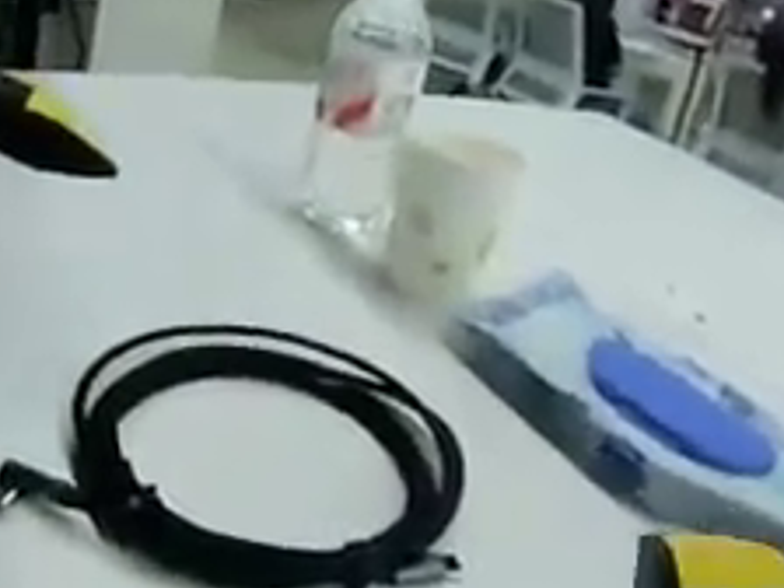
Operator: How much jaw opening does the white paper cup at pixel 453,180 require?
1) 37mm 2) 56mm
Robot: 2
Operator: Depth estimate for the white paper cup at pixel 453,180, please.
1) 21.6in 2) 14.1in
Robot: 2
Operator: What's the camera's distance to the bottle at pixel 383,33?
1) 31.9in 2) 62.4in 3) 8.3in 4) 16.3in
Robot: 4
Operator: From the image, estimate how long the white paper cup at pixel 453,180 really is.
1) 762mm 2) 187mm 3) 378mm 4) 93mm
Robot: 4
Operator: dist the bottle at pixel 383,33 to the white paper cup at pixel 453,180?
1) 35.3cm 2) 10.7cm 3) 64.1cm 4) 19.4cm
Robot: 2
